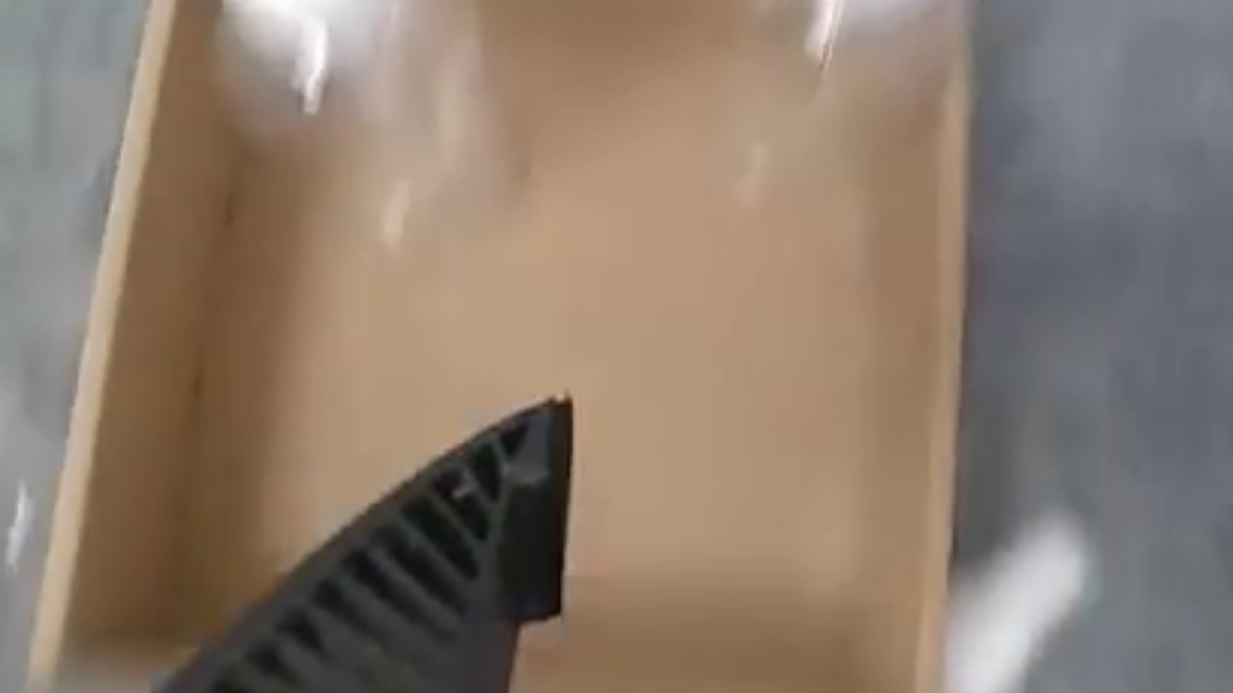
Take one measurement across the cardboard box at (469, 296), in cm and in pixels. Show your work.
Real size ≈ 15.6 cm
Endpoints: (101, 275), (959, 324)
Size in pixels = √((959 − 101)² + (324 − 275)²) = 859 px
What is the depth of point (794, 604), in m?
0.287
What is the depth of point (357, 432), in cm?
29.2
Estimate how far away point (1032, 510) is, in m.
0.298
